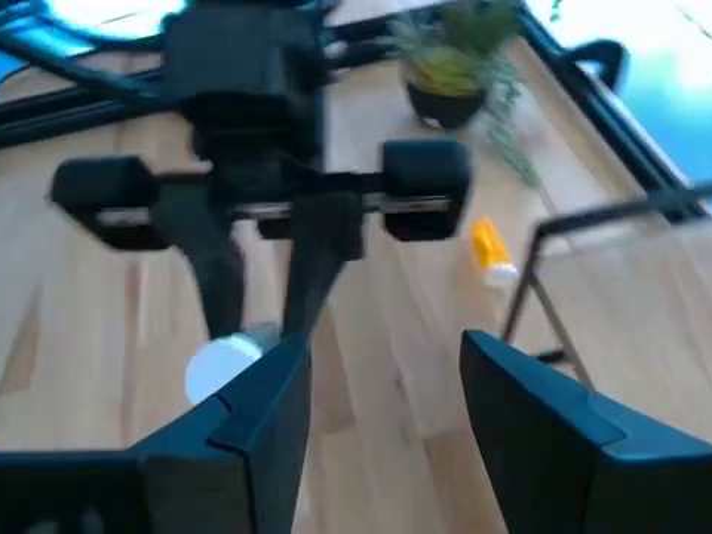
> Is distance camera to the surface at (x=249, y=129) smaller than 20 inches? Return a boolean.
True
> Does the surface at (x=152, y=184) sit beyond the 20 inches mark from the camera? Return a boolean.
False
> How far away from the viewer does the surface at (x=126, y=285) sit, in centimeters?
46.1 centimeters
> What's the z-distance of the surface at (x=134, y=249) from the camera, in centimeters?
25.8 centimeters
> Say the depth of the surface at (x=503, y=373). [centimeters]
8.4 centimeters
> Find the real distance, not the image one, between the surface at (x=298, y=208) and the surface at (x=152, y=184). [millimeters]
71 millimeters
